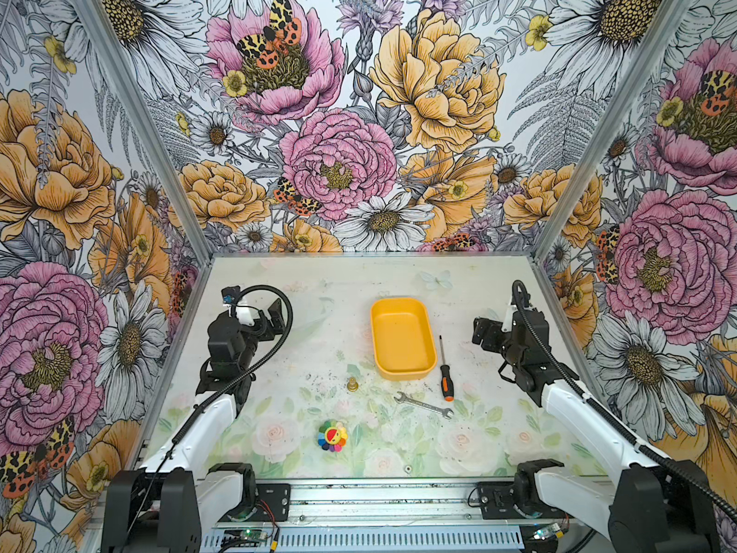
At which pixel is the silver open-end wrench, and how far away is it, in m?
(402, 398), 0.908 m
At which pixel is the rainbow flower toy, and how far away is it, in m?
(333, 434), 0.831 m
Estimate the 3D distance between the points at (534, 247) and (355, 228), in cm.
65.5
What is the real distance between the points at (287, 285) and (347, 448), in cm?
54.3
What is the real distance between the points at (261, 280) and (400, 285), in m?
0.465
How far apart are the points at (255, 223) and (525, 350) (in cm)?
90.6
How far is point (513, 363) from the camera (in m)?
0.692
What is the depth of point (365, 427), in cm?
86.0
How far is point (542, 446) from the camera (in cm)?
83.5
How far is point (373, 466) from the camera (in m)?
0.803
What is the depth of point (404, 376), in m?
0.940
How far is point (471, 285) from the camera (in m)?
1.181
